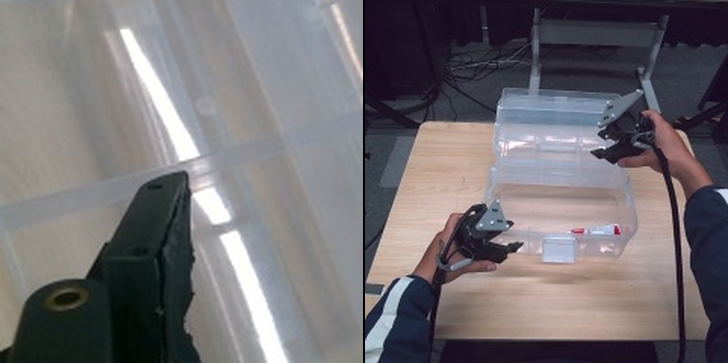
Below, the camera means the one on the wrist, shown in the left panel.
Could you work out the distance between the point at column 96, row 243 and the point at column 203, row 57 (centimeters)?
14.1
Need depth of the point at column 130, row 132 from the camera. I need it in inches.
12.1
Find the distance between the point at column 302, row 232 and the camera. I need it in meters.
0.307
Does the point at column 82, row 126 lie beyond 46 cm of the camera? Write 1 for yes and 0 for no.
0
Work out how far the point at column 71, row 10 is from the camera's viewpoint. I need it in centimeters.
32.3
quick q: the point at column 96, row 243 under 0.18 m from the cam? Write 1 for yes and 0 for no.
0
